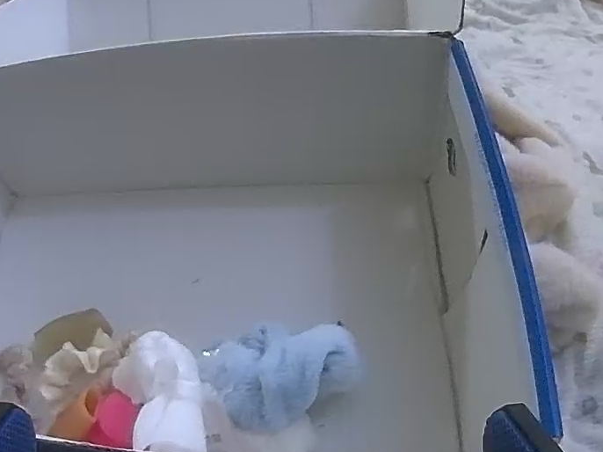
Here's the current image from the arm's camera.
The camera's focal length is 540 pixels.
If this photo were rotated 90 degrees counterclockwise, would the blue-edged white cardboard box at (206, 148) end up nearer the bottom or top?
bottom

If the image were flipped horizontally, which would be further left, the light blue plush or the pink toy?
the light blue plush

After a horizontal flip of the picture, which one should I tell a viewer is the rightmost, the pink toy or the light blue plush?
the pink toy

